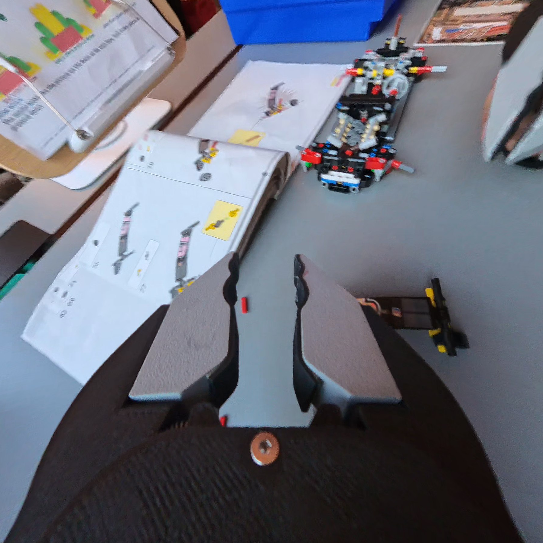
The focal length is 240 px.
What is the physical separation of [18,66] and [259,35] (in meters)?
0.390

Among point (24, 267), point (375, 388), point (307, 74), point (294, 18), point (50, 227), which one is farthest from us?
point (294, 18)

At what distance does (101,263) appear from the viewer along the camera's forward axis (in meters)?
0.275

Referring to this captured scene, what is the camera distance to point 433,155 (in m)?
0.267

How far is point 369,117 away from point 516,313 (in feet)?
0.747

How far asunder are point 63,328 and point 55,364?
0.036 metres

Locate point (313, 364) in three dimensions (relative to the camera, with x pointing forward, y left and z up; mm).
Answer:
(71, -12, -27)

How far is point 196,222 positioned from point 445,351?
0.780 feet

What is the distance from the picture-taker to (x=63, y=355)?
232mm

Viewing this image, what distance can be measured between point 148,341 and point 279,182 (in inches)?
9.30

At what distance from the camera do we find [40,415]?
8.26 inches

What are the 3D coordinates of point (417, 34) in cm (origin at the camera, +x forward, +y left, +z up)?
(38.6, -22.0, 36.0)

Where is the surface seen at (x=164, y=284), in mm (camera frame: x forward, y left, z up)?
(239, 107, -13)

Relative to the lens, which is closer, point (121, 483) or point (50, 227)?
point (121, 483)

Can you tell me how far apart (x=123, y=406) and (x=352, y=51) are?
539 millimetres

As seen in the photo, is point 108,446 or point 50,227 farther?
point 50,227

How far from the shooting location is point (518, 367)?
16.5cm

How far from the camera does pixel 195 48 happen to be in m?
0.538

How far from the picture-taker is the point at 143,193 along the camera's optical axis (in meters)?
0.284

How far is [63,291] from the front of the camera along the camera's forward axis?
270 mm

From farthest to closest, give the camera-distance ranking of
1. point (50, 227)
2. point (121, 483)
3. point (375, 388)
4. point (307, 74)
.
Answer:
point (307, 74) > point (50, 227) > point (375, 388) > point (121, 483)

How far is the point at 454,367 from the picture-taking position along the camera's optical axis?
0.171 meters

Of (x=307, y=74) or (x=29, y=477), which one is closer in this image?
(x=29, y=477)
